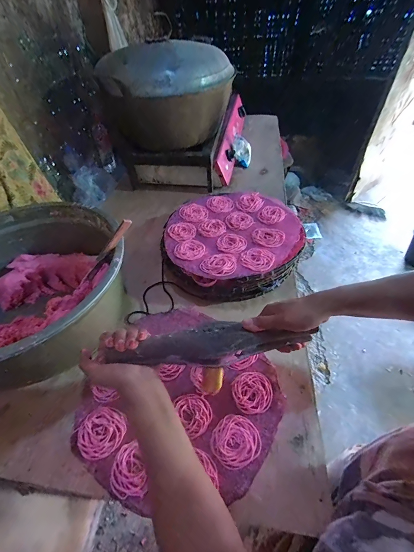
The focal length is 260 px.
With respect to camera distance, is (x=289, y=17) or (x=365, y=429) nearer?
(x=365, y=429)

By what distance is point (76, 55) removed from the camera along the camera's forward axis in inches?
42.07

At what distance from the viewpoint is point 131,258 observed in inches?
28.53

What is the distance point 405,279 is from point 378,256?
200.5cm

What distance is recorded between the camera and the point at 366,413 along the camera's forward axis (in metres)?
1.308

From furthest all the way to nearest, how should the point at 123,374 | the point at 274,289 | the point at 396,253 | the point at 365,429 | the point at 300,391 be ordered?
the point at 396,253 → the point at 365,429 → the point at 274,289 → the point at 300,391 → the point at 123,374

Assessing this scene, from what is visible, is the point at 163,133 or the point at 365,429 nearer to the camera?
the point at 163,133

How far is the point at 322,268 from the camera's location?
6.648 feet

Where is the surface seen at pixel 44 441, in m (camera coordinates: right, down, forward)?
(-0.268, 0.273, 0.426)

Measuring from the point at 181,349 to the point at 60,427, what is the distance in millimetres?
276

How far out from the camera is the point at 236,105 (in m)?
1.301

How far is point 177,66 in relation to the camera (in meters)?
0.733

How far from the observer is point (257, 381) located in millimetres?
483

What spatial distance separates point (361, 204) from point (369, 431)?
199.7 cm

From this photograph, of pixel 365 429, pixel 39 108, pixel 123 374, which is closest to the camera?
pixel 123 374

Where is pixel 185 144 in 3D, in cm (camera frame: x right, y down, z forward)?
(-7.2, -44.0, 88.0)

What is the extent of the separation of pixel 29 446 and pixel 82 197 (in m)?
0.914

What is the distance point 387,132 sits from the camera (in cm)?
222.1

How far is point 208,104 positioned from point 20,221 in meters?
0.613

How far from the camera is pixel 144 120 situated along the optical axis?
33.32 inches

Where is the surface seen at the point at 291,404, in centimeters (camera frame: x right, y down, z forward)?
(14.7, 22.4, 45.4)

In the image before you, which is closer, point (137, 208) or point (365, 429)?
point (137, 208)

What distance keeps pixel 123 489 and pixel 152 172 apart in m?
0.929
